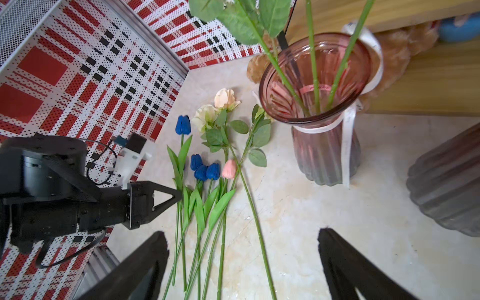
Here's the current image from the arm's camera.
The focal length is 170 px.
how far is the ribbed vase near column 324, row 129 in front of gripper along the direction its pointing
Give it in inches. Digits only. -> 4.3
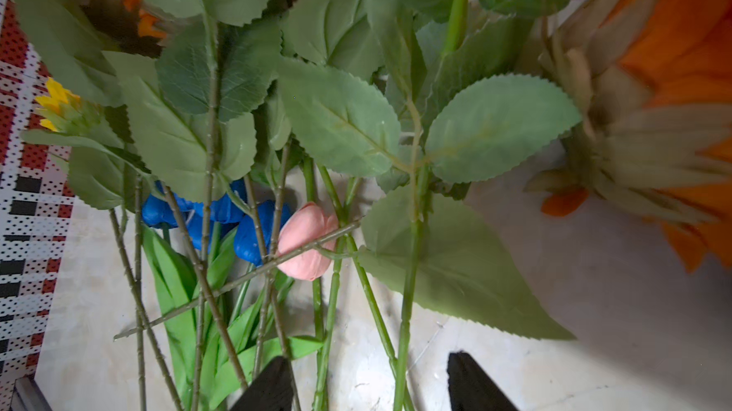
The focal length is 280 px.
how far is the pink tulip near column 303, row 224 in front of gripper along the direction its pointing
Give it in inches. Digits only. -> 3.1
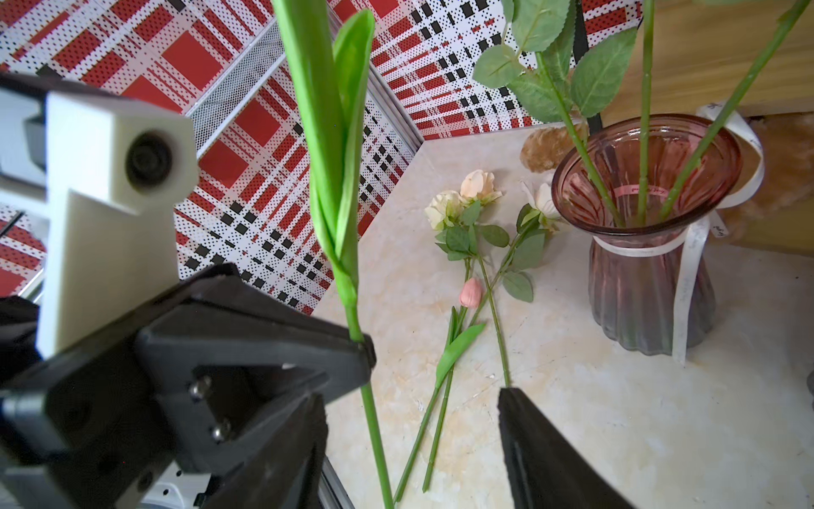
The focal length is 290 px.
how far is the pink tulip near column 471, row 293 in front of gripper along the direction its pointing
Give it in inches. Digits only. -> 12.2
